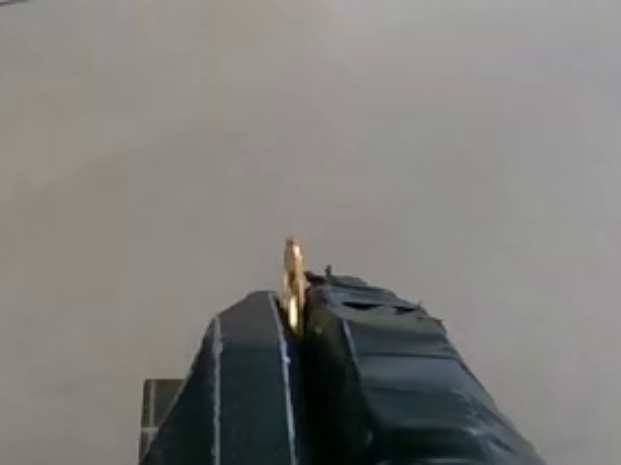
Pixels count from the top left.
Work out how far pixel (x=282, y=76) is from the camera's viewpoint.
Around 19.7 centimeters.
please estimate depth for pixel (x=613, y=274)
Roughly 15.7 centimeters from the viewpoint.
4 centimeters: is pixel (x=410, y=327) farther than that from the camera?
yes
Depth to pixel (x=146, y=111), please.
That's 18.5 centimeters.
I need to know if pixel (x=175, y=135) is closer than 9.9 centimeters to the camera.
no
